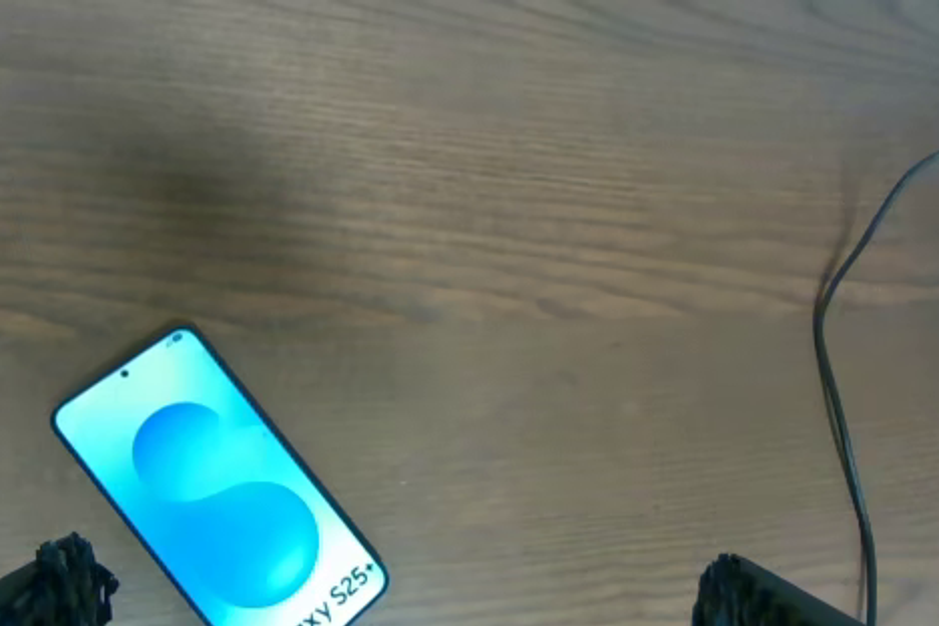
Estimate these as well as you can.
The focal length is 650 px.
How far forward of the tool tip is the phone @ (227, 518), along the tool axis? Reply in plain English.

The fingertips would draw even with the phone @ (227, 518) after a forward move of 15.8 cm.

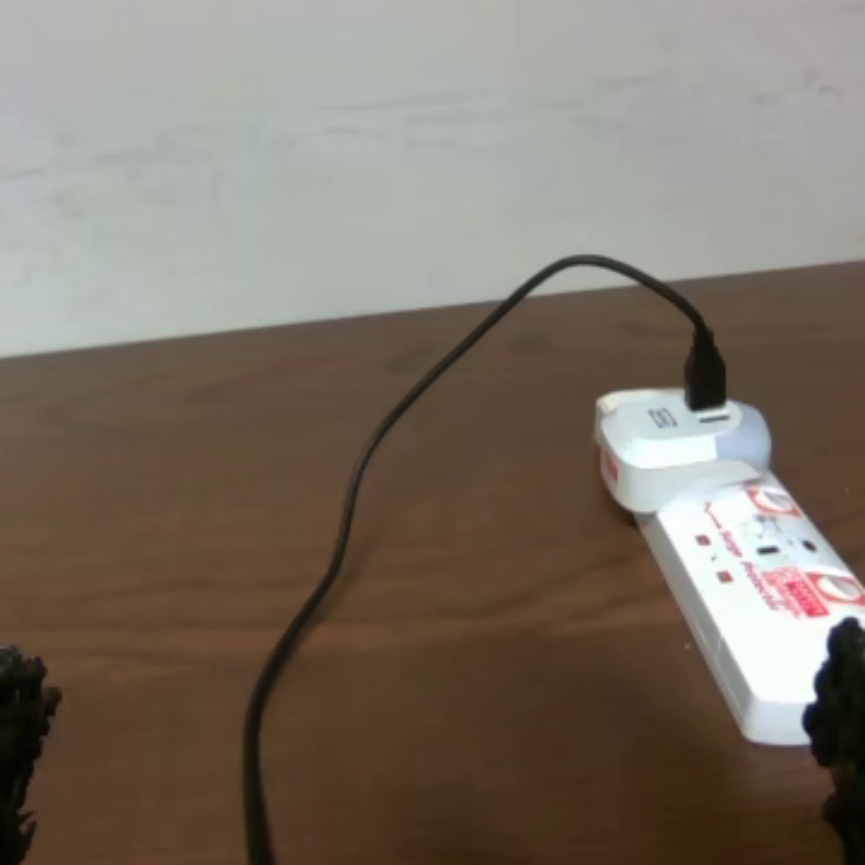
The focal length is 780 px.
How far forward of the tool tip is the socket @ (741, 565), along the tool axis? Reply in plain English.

The fingertips would draw even with the socket @ (741, 565) after a forward move of 18.6 cm.

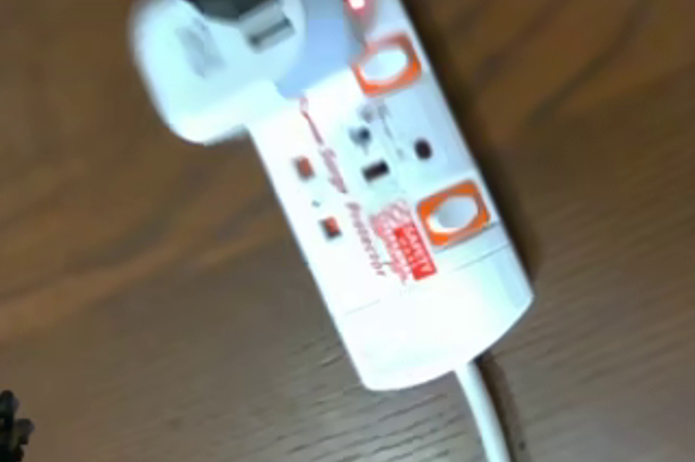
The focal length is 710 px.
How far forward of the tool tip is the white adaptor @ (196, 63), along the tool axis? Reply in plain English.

The fingertips would draw even with the white adaptor @ (196, 63) after a forward move of 13.5 cm.

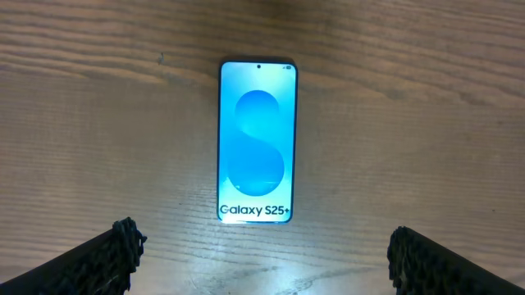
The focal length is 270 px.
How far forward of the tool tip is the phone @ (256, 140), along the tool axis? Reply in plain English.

The fingertips would draw even with the phone @ (256, 140) after a forward move of 16.3 cm.

